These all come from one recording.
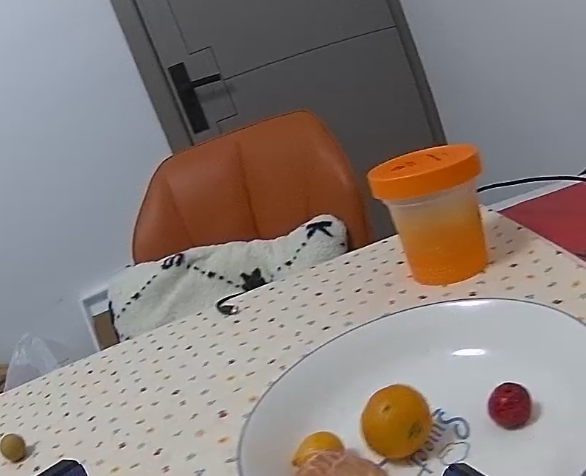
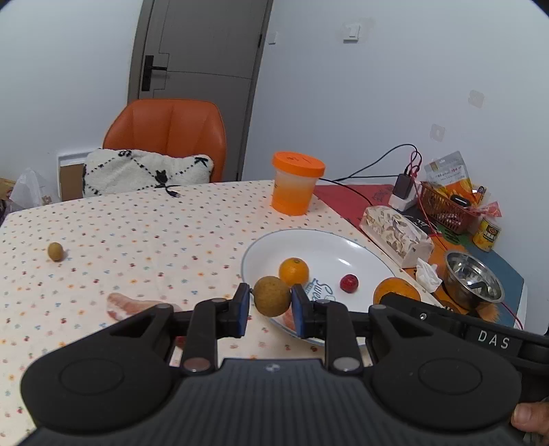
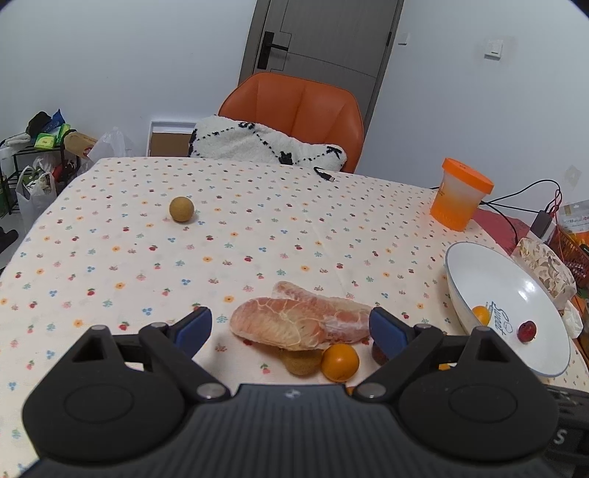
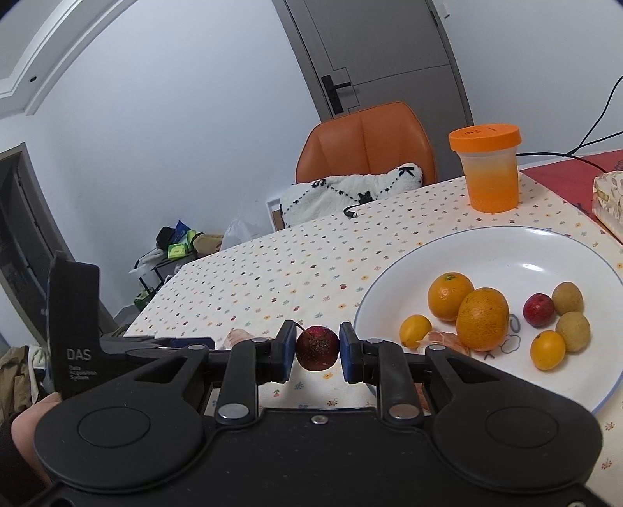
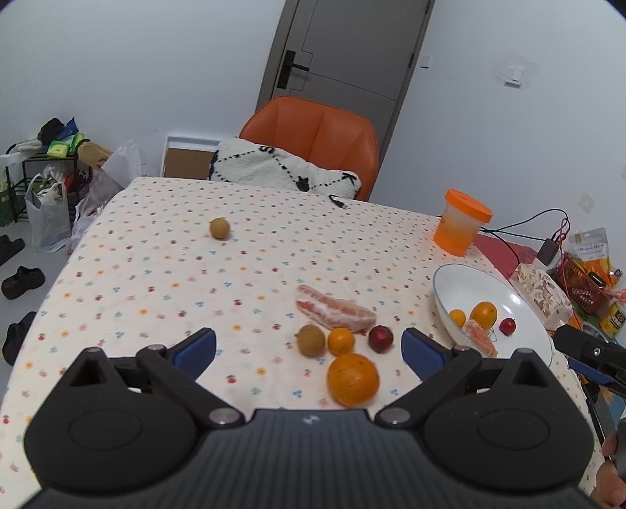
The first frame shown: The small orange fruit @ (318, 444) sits 28.1 cm from the camera.
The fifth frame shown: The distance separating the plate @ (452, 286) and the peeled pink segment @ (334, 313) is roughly 20.6 cm.
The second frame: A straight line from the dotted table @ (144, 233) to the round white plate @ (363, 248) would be 33.7 cm long.
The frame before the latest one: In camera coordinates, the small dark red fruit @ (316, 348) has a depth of 12.2 cm.
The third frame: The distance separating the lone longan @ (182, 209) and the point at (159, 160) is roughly 18.9 cm.
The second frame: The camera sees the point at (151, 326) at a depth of 7.7 cm.
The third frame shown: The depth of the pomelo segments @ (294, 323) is 15.4 cm.
